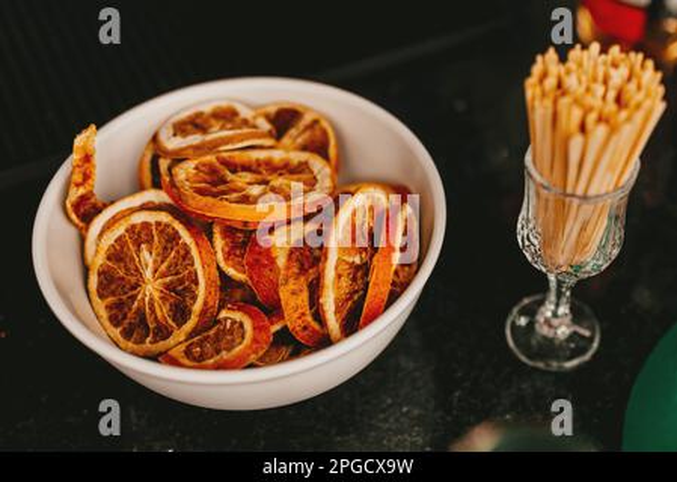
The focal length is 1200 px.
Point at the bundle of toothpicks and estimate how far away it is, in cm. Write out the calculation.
Pixel: (585, 140)
Opposite edges: (558, 270), (612, 47)
Apparent size = sqrt((612 - 558)**2 + (270 - 47)**2) = 229 px
Physical size ~ 7.9 cm
Depth = focal length * physical size / apparent size = 1200 * 7.9 / 229 = 41.4 cm
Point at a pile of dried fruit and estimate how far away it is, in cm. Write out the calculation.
Pixel: (238, 240)
Opposite edges: (85, 240), (416, 240)
Apparent size = 416 - 85 = 331 px
Physical size ~ 13.4 cm
Depth = focal length * physical size / apparent size = 1200 * 13.4 / 331 = 48.6 cm
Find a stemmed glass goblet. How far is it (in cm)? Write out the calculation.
Pixel: (564, 262)
Opposite edges: (546, 369), (576, 195)
Apparent size = sqrt((576 - 546)**2 + (369 - 195)**2) = 177 px
Physical size ~ 6.9 cm
Depth = focal length * physical size / apparent size = 1200 * 6.9 / 177 = 46.8 cm
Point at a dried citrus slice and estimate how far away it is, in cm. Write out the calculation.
Pixel: (249, 184)
Opposite edges: (163, 186), (333, 183)
Apparent size = sqrt((333 - 163)**2 + (186 - 183)**2) = 170 px
Physical size ~ 7.0 cm
Depth = focal length * physical size / apparent size = 1200 * 7.0 / 170 = 49.4 cm
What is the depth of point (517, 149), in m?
0.575
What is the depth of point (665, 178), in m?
0.545
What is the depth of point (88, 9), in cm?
58.8
